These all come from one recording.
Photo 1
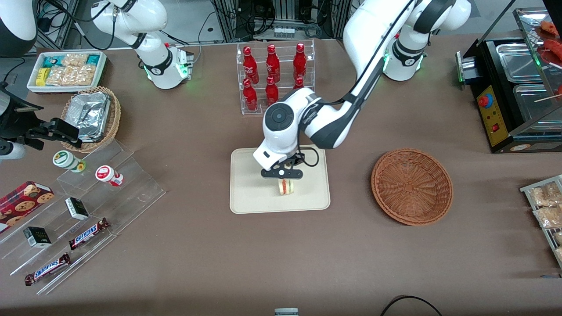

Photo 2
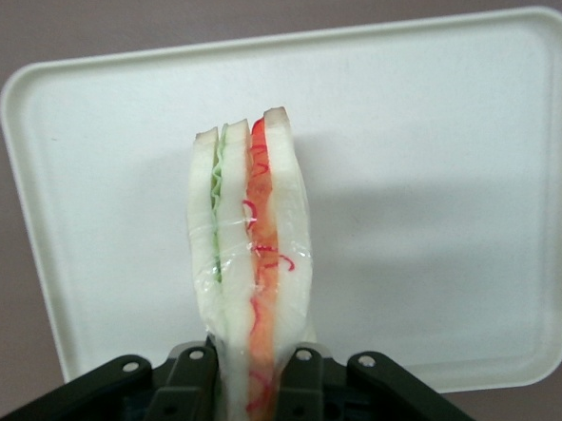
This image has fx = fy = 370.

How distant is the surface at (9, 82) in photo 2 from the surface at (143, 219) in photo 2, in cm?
13.0
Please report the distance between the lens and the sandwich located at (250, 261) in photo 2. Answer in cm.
13.5
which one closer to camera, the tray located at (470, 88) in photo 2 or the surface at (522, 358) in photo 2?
tray located at (470, 88) in photo 2
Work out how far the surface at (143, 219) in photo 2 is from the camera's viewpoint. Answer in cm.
27.0
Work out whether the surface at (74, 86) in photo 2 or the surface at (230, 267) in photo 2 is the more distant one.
surface at (74, 86) in photo 2
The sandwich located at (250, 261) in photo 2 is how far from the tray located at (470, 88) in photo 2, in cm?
20.7
